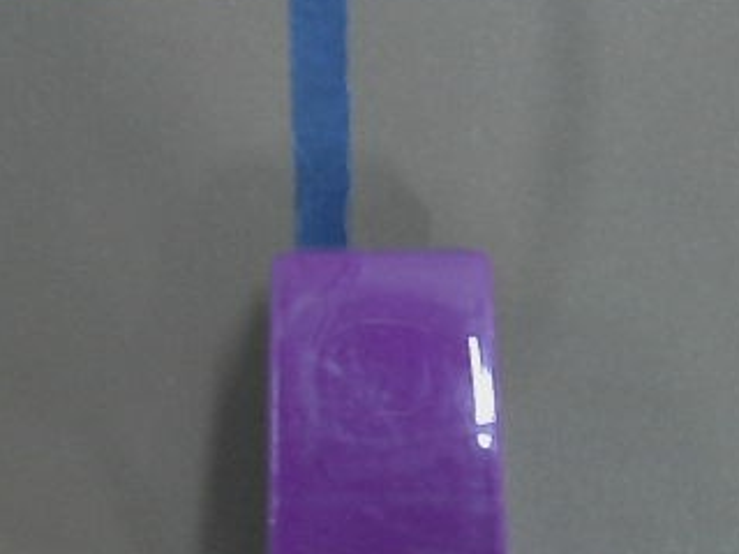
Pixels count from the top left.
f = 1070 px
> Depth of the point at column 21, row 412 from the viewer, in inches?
7.2 inches
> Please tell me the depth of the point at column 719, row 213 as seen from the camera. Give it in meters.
0.185 meters
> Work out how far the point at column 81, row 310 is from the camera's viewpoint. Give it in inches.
7.2 inches
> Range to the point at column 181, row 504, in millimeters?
186 millimeters
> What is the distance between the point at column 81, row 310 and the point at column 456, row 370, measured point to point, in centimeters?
7.0 centimeters
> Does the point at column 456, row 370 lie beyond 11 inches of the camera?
No
